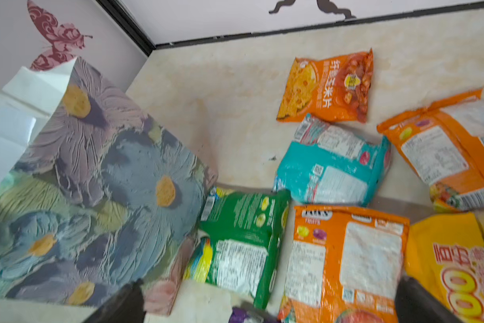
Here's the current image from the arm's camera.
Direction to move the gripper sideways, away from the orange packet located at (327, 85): left.
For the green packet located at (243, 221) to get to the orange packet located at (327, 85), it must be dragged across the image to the right.
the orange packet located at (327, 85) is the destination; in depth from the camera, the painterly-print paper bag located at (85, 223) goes farther
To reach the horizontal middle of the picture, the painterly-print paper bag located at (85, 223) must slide right.
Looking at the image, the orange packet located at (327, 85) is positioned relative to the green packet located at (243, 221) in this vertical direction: up.
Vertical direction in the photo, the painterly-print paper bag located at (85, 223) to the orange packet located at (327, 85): up.
